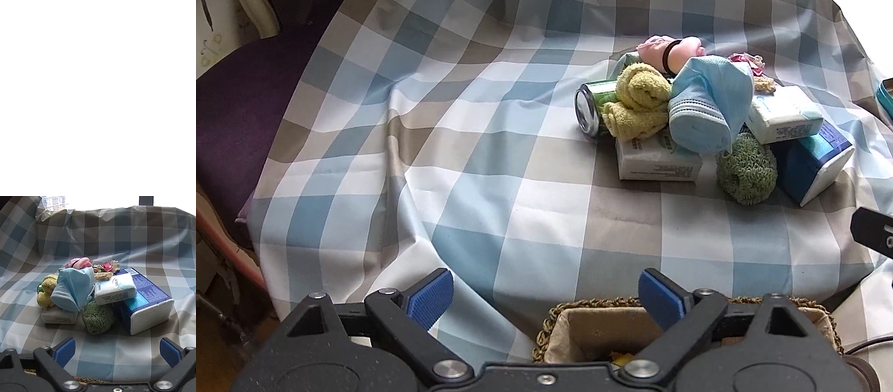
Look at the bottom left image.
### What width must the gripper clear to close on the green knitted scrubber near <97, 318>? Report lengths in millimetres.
~59 millimetres

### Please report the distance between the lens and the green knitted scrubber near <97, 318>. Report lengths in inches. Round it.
~11 inches

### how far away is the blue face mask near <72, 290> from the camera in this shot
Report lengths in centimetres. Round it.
~28 centimetres

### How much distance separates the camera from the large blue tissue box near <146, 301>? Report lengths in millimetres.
~291 millimetres

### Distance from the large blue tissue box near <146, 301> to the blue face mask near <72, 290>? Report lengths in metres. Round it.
~0.14 metres

